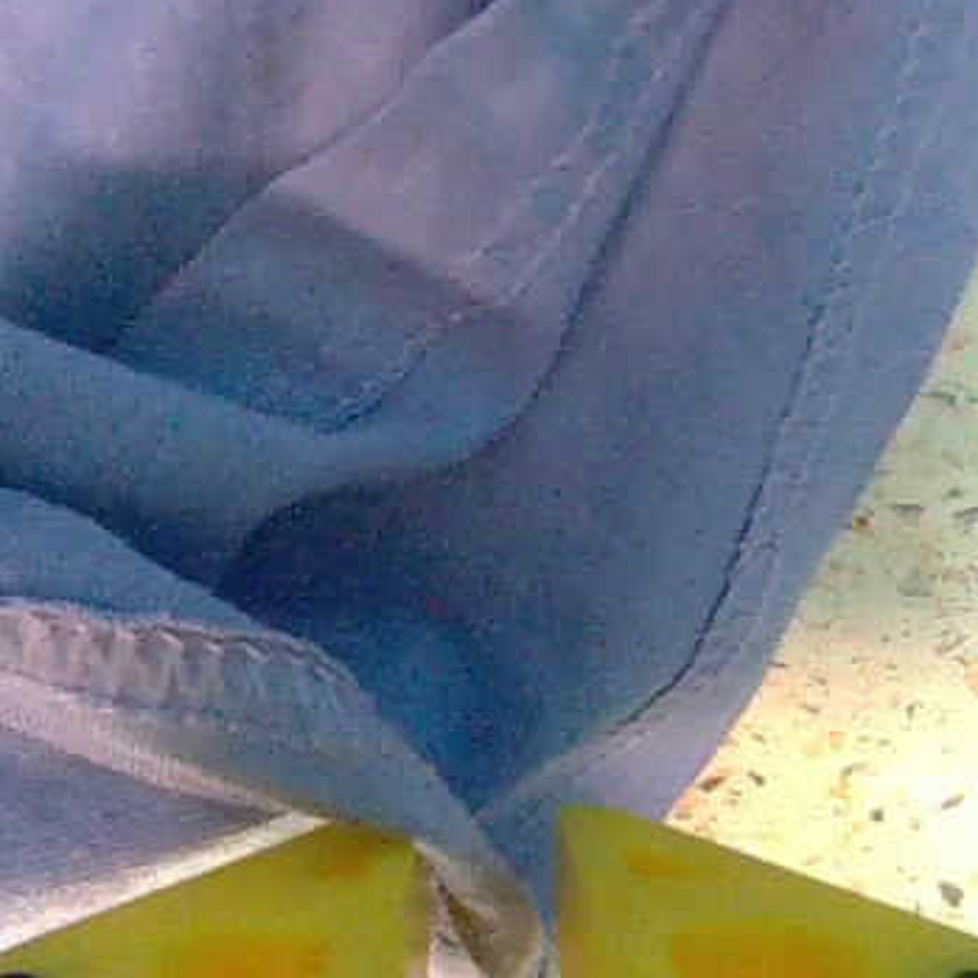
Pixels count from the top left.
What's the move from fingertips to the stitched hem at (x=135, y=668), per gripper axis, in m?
Left by 0.025 m; up by 0.025 m; back by 0.006 m

